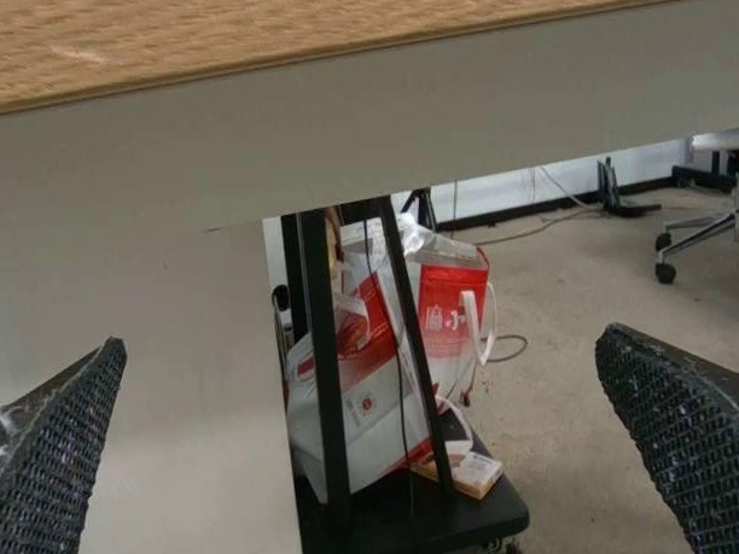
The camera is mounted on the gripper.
<question>Camera distance of point x=574, y=522?</question>
<answer>4.0 feet</answer>
<question>Depth-wise, which is further back, point x=566, y=373 or point x=551, y=287?</question>
<answer>Point x=551, y=287</answer>
<question>Estimate the camera's range to point x=114, y=315.</question>
<answer>2.7 feet</answer>
<question>what's the real distance point x=566, y=373 to point x=551, y=287</question>
<answer>2.0 feet</answer>
<question>Point x=114, y=315 from point x=703, y=249, distance?</question>
<answer>8.0 feet</answer>
<question>Estimate the distance between the camera and point x=703, y=249.</question>
<answer>8.3 feet</answer>
